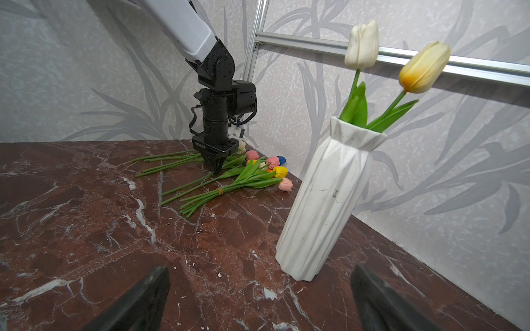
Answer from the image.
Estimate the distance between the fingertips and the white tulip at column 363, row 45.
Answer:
~229mm
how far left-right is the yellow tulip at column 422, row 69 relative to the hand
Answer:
Right: 174mm
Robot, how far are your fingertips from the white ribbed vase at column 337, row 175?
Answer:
~178mm
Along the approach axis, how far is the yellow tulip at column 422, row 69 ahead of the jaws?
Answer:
~153mm
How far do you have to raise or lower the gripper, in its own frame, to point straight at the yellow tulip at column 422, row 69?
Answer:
Up: 85mm
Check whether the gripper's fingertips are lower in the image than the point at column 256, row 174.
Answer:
Yes
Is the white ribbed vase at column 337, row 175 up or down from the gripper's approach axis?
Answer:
Down
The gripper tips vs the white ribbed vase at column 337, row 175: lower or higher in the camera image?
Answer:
Lower
